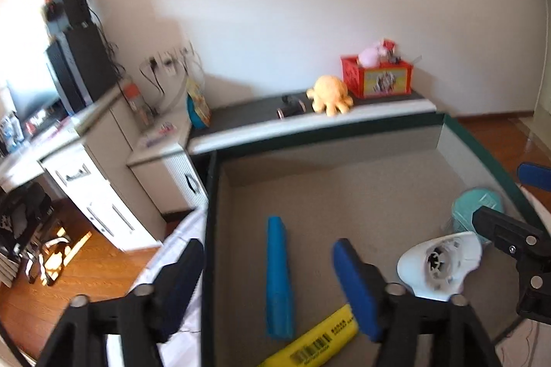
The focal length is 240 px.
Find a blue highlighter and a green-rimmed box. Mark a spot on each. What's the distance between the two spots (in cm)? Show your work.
Blue highlighter: pixel (279, 278), depth ≈ 16.1 cm
Green-rimmed box: pixel (211, 235), depth ≈ 16.9 cm
Gap across the image ≈ 5.8 cm
Depth gap = 16.9 − 16.1 = 0.8 cm
Distance = √(gap across the image² + depth gap²) = √(5.8² + 0.8²) = 5.9 cm
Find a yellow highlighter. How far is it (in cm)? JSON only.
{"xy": [299, 355], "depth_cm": 12.0}
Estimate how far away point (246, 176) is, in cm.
25.1
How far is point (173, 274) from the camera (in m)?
0.08
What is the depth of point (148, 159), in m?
0.92
